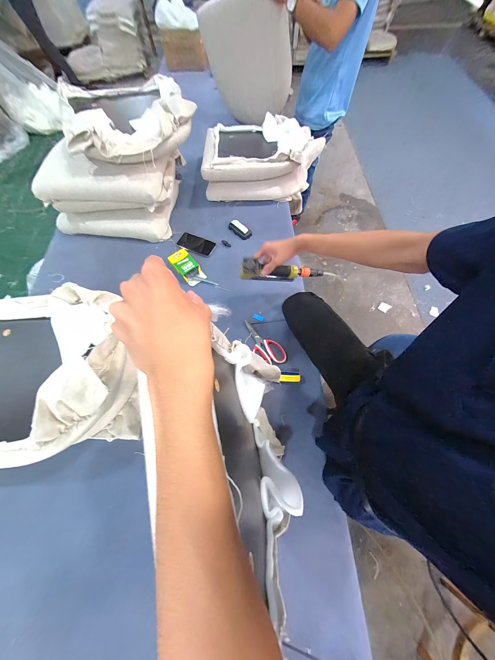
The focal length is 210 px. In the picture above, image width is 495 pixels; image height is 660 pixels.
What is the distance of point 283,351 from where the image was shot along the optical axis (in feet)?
2.236

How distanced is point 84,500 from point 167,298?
71.4 centimetres

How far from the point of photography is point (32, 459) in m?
0.468

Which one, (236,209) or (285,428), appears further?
(236,209)

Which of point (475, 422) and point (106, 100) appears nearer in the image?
point (475, 422)

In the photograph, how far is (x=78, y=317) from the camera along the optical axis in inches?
22.56

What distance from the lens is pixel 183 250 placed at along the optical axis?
83.4cm

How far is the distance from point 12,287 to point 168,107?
2.076 metres

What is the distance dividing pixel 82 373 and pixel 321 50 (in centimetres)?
153.1

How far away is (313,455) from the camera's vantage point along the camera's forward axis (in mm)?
560

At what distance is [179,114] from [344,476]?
1.215 metres

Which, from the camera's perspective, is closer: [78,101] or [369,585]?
[78,101]

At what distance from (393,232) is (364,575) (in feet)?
5.134

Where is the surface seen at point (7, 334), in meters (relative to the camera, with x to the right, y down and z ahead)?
(-0.690, 0.014, 0.600)

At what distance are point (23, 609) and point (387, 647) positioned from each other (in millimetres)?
1473

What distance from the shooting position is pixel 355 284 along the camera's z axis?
1596 mm

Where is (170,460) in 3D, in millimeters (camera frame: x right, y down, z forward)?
(-51, 86, 138)

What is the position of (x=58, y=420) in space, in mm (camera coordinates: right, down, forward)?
(-421, 201, 463)

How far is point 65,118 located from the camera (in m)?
0.770

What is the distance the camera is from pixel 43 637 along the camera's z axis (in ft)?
1.514

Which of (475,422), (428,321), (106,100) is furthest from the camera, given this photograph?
(428,321)

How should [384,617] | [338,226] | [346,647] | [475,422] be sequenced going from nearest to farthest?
[475,422]
[346,647]
[384,617]
[338,226]

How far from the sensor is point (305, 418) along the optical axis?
599mm
